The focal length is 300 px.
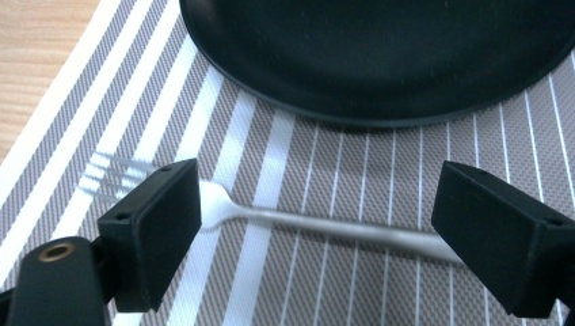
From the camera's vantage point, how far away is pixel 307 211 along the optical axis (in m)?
0.134

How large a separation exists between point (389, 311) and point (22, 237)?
17.0 cm

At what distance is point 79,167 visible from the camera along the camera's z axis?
152 mm

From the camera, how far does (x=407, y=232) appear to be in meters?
0.123

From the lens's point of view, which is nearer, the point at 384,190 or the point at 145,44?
the point at 384,190

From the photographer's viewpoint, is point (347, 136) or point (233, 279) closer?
point (233, 279)

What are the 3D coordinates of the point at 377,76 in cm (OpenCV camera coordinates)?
(4.7, -4.5, 15.2)

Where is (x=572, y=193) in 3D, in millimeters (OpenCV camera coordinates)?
(126, 13, 129)

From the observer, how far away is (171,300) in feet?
0.403

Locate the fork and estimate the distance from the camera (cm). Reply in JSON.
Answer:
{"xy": [319, 223], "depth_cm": 12.7}

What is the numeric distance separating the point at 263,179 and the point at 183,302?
63mm

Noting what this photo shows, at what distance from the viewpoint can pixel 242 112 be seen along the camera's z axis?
15.8cm

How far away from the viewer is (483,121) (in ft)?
0.478

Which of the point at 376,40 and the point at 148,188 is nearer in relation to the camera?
the point at 148,188

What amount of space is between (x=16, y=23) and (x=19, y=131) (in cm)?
9.3

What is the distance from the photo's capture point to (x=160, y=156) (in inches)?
5.96

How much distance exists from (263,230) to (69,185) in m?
0.103

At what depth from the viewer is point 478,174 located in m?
0.083
